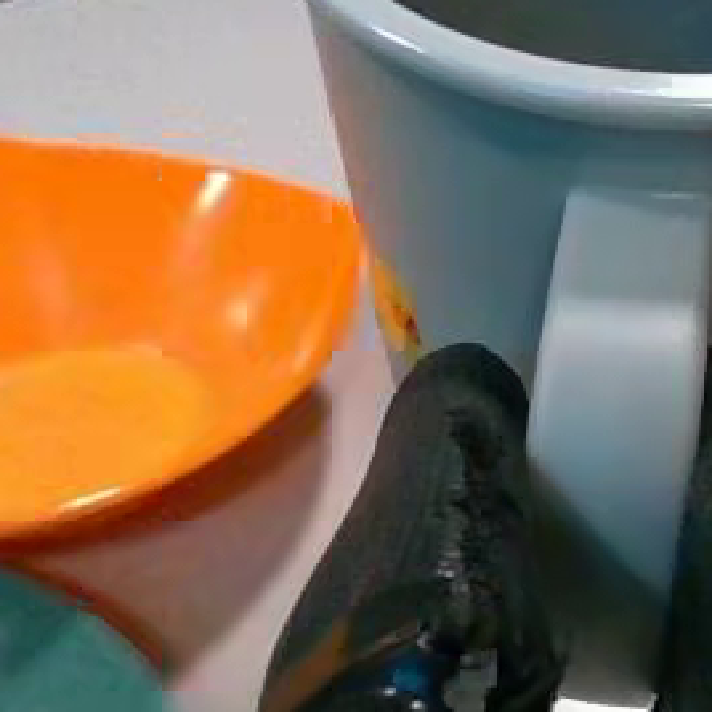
What's your best estimate of how long the handle at column 617, row 389 is? Somewhere around 38 mm.
What's the depth of the orange bowl in this frame? Close to 348 mm.
Checking: how far is the handle at column 617, row 389 from my camera right now? I'd say 74 mm.
